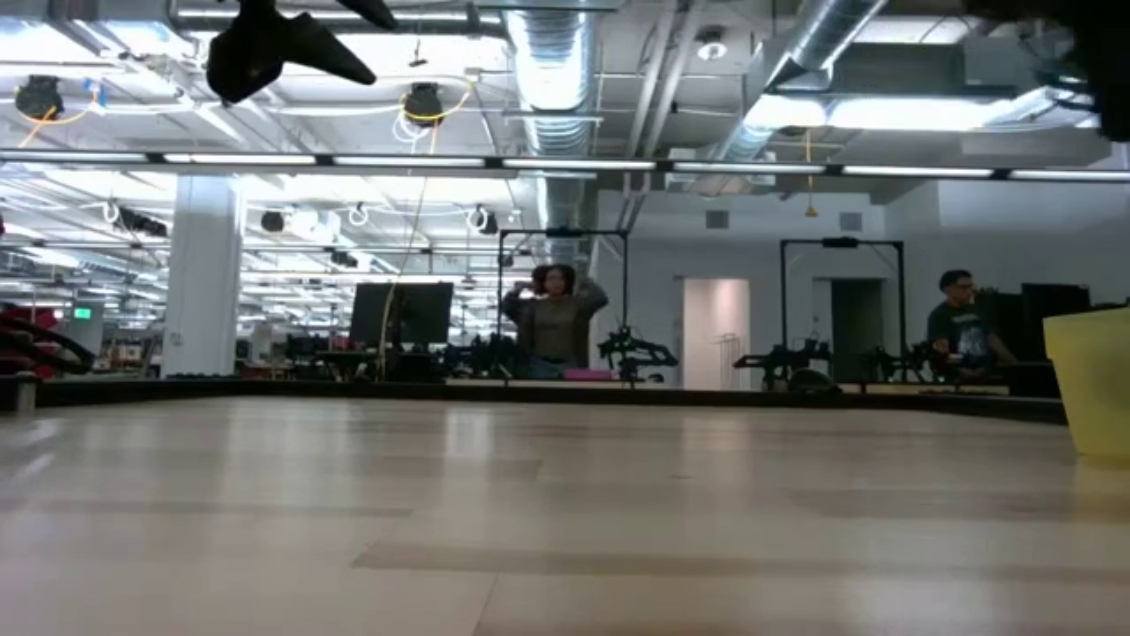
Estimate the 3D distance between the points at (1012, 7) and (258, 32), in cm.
47.2
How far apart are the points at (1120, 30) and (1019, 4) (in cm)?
8.2
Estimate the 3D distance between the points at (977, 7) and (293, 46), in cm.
42.7
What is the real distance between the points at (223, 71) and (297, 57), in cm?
5.7
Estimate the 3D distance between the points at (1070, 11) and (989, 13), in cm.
6.8
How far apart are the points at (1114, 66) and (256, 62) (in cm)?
48.9
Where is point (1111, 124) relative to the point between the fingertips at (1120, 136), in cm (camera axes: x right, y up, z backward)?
-0.7, 0.5, 0.3
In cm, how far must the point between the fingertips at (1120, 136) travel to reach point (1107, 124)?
0.9
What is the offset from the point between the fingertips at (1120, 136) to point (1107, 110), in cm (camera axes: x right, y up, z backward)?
-0.9, 1.2, 0.3
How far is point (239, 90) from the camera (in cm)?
41.1
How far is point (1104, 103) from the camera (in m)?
0.285
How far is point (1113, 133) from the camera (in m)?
0.285
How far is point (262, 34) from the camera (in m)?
0.378
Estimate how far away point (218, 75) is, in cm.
40.1
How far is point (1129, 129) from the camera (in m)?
0.280
